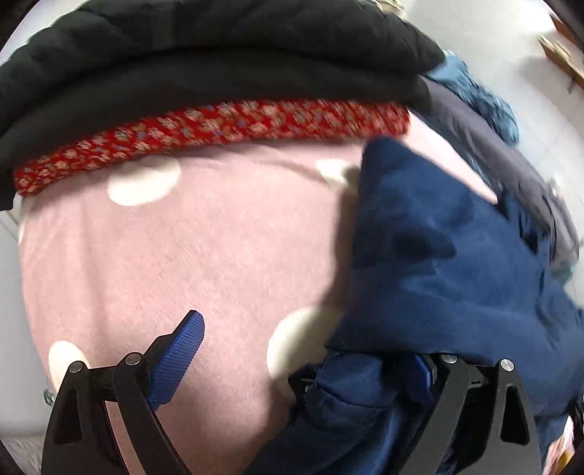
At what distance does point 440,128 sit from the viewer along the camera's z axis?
0.88 meters

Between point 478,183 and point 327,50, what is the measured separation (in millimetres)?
433

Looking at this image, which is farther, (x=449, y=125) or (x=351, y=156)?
(x=449, y=125)

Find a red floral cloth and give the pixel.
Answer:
[216,129]

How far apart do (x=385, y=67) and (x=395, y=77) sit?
23 millimetres

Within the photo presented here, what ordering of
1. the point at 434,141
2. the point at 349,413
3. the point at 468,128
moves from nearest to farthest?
the point at 349,413 < the point at 434,141 < the point at 468,128

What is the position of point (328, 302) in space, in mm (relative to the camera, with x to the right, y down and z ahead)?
(28, 49, 172)

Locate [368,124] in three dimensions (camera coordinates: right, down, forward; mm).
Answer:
(93, -137, 251)

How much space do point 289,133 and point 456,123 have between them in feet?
3.37

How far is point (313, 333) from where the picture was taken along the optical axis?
158 millimetres

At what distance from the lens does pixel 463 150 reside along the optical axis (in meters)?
0.79

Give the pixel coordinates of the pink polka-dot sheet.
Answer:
(178, 247)

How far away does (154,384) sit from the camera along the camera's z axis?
0.06 meters

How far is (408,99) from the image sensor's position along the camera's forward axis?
0.763 ft

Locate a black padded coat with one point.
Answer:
[201,49]

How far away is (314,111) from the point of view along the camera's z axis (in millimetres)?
214

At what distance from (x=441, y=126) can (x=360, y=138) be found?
0.95 metres

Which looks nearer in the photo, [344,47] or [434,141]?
[344,47]

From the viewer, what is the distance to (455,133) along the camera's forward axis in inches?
31.69

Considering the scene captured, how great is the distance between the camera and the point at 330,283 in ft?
0.59
